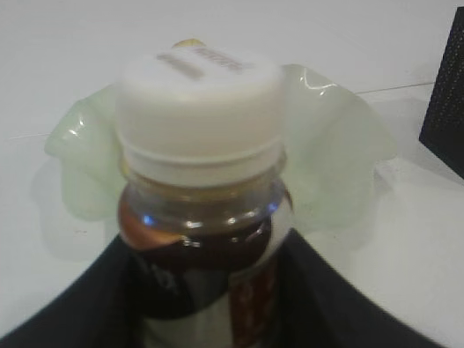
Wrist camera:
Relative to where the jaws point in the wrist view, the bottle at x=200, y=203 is 29 mm up.
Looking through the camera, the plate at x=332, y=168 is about 295 mm away.
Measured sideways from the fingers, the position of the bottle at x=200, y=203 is 2 mm left.
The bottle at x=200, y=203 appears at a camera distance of 90 mm.
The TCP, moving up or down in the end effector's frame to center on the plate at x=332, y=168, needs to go 48 mm down.
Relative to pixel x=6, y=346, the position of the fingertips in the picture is higher.
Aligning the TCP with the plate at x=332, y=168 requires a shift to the right.
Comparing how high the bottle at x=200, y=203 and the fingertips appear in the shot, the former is higher.
